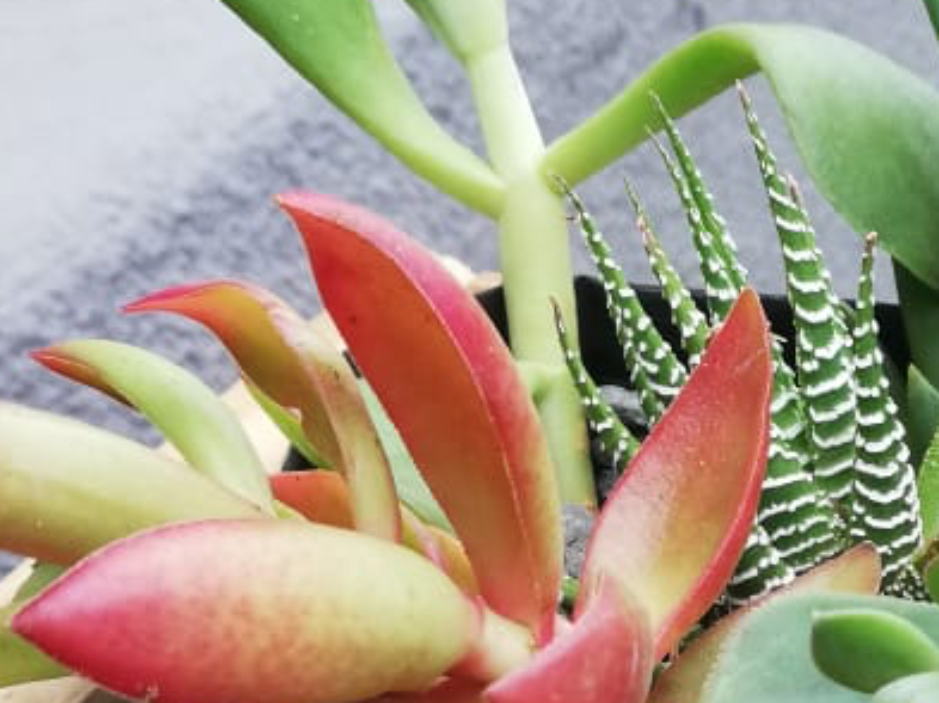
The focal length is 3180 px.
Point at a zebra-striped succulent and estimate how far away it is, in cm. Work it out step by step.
Position in the image: (806, 383)
Edges: (631, 190), (933, 536)
Apparent size = √((933 - 631)² + (536 - 190)²) = 459 px
Real size ≈ 5.6 cm
Depth = focal length × real size / apparent size = 3180 × 5.6 / 459 = 38.8 cm
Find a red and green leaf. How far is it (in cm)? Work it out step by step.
Position in the image: (254, 620)
Edges: (10, 620), (479, 620)
Apparent size = 479 - 10 = 469 px
Real size ≈ 4.6 cm
Depth = focal length × real size / apparent size = 3180 × 4.6 / 469 = 31.2 cm
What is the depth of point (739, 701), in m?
0.348
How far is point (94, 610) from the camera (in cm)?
30.0
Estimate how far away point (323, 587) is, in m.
0.315
